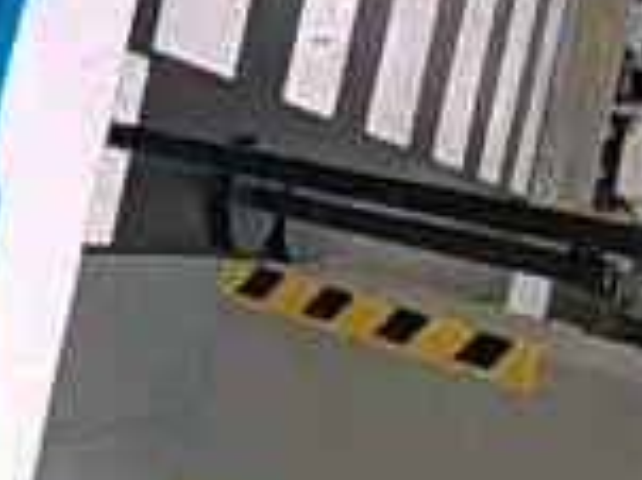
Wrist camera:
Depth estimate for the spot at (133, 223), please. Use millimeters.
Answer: The depth is 2020 millimeters.
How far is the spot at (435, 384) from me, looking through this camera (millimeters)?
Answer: 2277 millimeters from the camera.
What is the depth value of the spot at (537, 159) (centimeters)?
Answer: That's 651.0 centimeters.
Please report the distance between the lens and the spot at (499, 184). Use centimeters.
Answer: Maybe 558.1 centimeters.
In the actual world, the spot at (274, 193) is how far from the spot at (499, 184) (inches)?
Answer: Straight line: 130.3 inches.
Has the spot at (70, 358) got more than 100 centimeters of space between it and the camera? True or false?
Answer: True
